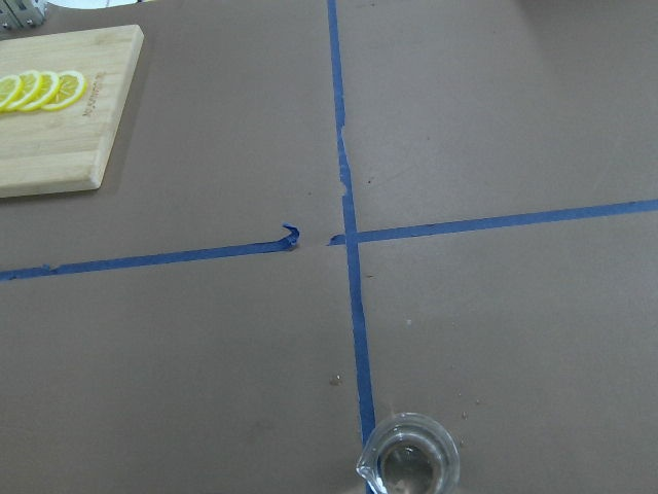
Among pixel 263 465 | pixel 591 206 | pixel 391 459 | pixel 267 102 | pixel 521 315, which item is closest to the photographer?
pixel 391 459

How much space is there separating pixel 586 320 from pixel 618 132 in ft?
0.632

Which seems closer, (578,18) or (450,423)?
(450,423)

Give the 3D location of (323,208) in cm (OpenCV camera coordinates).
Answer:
(-0.6, -3.3, 41.9)

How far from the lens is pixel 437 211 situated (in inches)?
15.90

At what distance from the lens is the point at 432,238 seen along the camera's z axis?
1.282 feet

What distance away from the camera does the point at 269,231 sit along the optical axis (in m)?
0.412

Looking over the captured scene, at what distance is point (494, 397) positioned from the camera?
321 millimetres

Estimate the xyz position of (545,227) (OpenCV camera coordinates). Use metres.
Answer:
(0.174, -0.014, 0.384)

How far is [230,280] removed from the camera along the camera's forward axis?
390 mm

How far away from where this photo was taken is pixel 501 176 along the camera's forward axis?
1.364 feet

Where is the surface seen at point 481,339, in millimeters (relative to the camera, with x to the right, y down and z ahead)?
(109, 67, 342)

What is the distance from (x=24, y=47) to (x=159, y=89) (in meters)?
0.192

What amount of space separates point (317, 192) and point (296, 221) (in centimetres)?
3.5

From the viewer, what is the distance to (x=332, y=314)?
365 millimetres

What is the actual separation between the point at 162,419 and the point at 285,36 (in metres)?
0.430

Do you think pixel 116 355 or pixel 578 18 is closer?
pixel 116 355

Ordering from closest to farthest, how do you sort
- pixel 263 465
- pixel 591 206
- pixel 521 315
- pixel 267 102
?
pixel 263 465, pixel 521 315, pixel 591 206, pixel 267 102

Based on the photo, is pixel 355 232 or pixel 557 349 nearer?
pixel 557 349

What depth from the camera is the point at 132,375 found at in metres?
0.357

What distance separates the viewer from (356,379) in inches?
13.26

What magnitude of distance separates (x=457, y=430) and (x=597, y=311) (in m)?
0.137

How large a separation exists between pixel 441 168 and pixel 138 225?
27.9 centimetres
